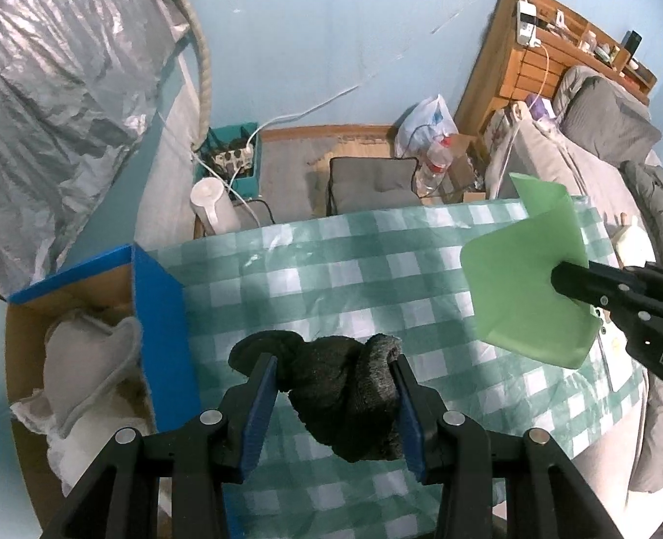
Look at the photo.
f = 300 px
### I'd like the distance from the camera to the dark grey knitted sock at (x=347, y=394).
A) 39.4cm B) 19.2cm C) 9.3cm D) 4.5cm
C

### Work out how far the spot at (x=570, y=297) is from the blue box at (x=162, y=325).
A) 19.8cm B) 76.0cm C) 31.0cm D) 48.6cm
C

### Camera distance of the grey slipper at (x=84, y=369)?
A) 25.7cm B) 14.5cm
B

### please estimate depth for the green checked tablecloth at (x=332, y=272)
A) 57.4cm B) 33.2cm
B

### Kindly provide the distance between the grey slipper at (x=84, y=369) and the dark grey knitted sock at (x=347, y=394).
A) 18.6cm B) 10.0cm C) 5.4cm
A

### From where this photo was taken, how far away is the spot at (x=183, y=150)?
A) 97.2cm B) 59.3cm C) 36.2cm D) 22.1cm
A

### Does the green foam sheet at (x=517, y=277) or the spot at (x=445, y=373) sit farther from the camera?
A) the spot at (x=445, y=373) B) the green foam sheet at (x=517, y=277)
A

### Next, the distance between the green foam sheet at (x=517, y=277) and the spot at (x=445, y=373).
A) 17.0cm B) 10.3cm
A

